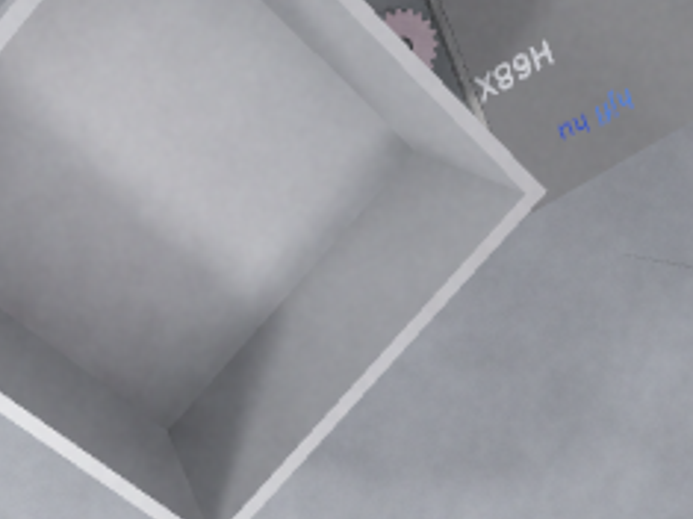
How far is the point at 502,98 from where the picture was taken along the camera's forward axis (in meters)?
0.397

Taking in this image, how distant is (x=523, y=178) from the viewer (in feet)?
1.056

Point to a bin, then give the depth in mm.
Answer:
(175,196), 373 mm

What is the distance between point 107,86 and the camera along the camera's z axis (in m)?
0.354

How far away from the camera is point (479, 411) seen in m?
0.449

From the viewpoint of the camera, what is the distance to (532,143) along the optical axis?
16.01 inches
